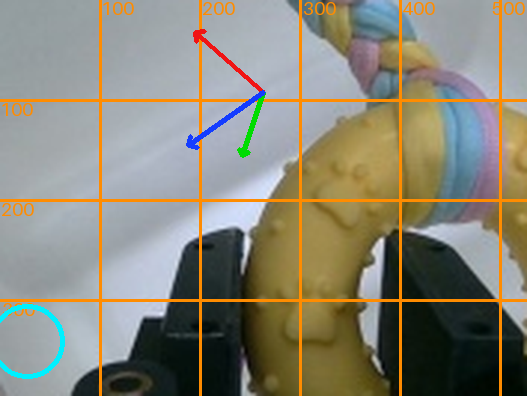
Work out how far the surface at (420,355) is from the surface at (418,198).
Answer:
about 22 mm
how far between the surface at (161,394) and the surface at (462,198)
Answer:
about 50 mm
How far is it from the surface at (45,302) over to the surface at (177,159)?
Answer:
about 86 mm
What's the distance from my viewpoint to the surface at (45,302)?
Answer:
about 265 mm
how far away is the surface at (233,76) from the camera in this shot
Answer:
about 300 mm
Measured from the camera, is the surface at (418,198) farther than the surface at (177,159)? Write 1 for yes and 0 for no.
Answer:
0
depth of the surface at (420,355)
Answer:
about 81 mm
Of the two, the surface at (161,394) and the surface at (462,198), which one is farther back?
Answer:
the surface at (462,198)
